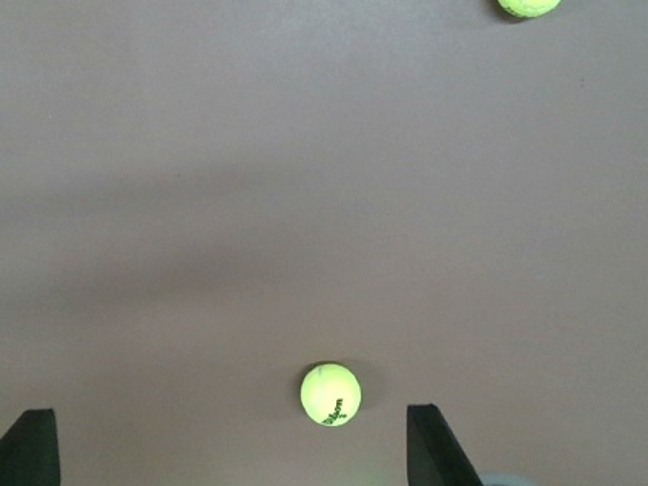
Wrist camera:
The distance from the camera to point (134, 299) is 68 centimeters.
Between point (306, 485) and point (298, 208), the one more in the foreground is point (298, 208).
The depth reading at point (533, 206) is 68 centimeters.
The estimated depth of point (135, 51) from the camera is 60 centimeters.
